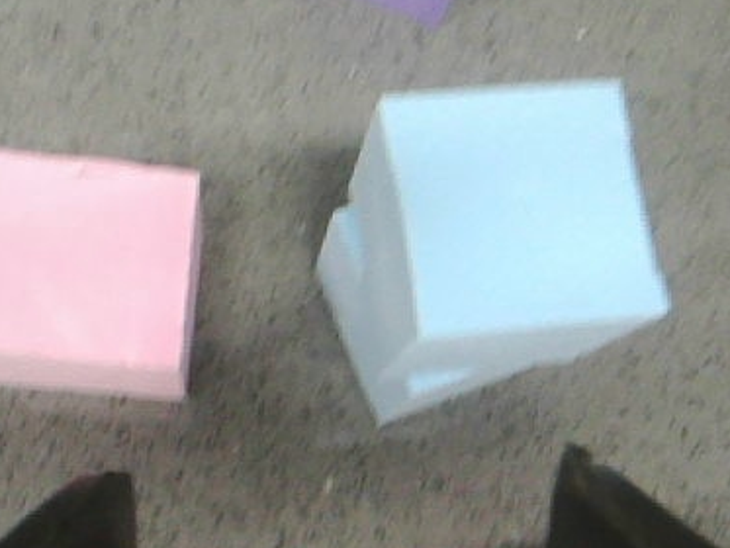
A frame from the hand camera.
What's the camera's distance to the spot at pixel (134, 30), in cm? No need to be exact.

36 cm

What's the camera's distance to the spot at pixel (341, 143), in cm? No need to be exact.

35 cm

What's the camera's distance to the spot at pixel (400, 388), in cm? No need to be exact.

28 cm

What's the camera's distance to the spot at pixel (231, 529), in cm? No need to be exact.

31 cm

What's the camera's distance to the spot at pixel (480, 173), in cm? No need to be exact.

22 cm

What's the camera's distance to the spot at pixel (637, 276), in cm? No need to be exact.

22 cm

